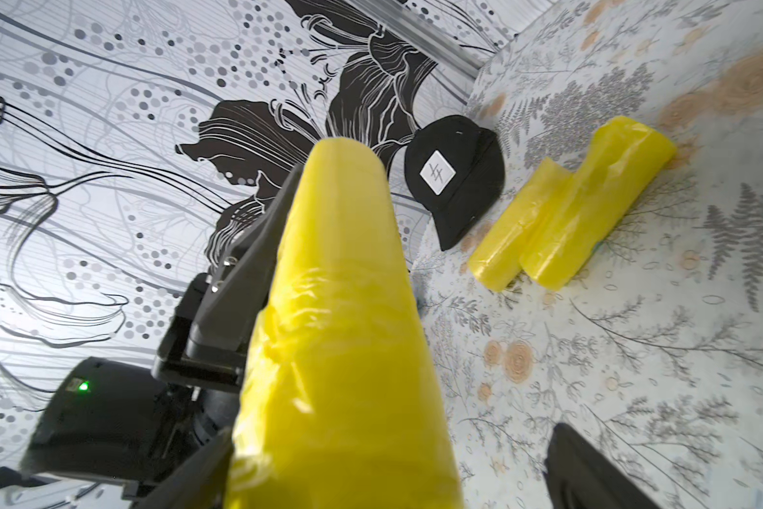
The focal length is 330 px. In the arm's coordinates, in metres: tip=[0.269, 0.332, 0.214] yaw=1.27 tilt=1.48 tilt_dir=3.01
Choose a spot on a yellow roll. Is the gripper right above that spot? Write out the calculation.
Yellow roll: at (630, 151)
Spot straight below the gripper: below the picture
Offset right in the picture ~ 0.088 m
Offset up in the picture ~ 0.192 m
Picture right, in the arm's axes = (cos(yaw), sin(yaw)) = (cos(1.27), sin(1.27)) = (0.296, 0.955)
Picture up, in the arm's axes = (-sin(yaw), cos(yaw)) = (-0.955, 0.296)
Move = offset right * picture right + offset up * picture up = 0.088 * (0.296, 0.955) + 0.192 * (-0.955, 0.296) = (-0.157, 0.141) m
New position = tip + move = (0.269, 0.332) + (-0.157, 0.141) = (0.112, 0.473) m
Distance to move = sqrt((-0.157)**2 + 0.141**2) = 0.211 m
Lined up (within 0.02 m)? 0.211 >= 0.02, so no
